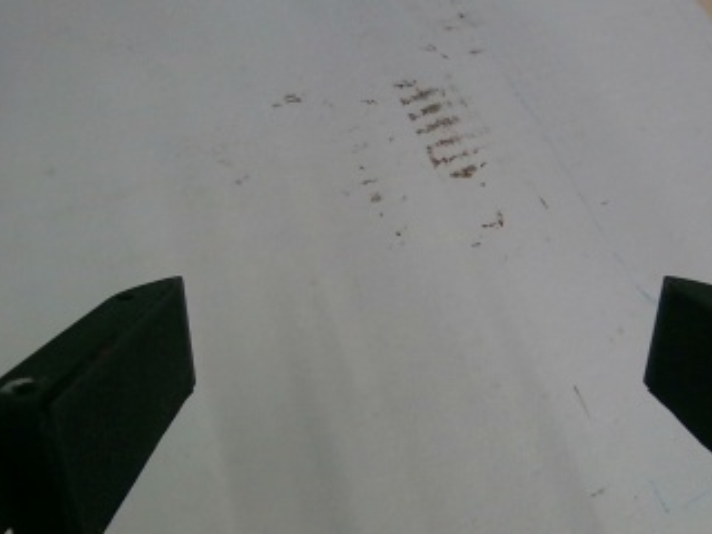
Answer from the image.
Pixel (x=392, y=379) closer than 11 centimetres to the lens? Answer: No
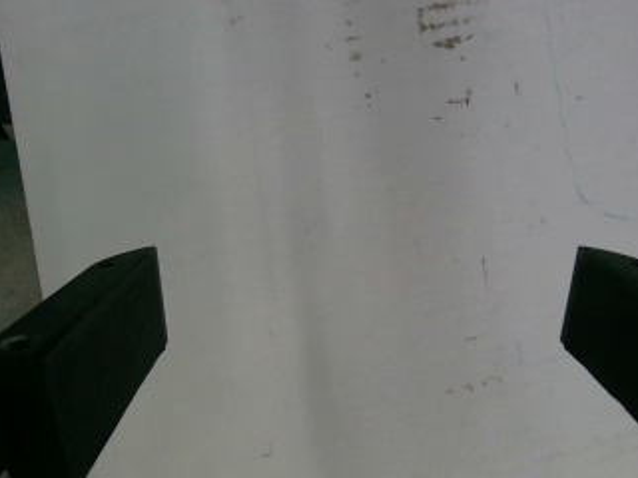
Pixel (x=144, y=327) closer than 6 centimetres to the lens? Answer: No
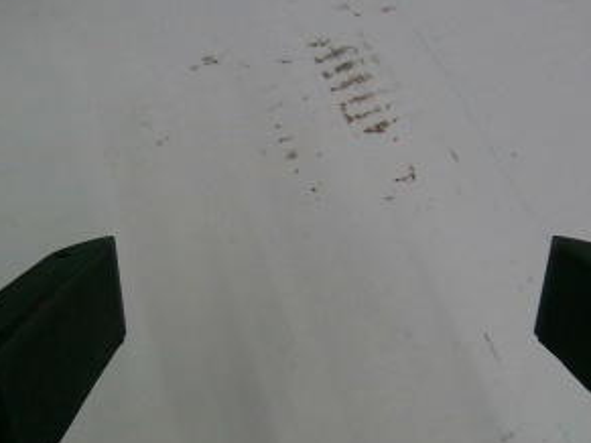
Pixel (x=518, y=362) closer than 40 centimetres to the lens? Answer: Yes
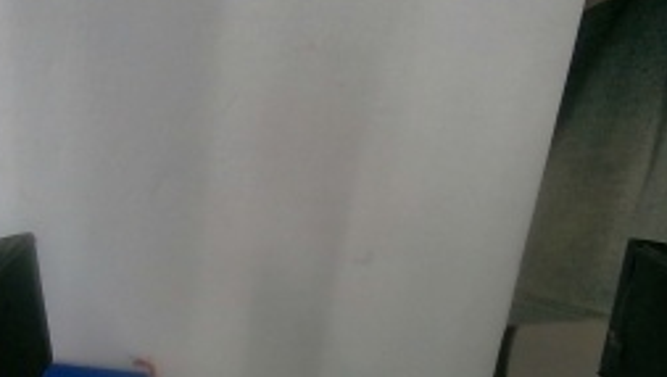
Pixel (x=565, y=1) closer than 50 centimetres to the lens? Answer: Yes
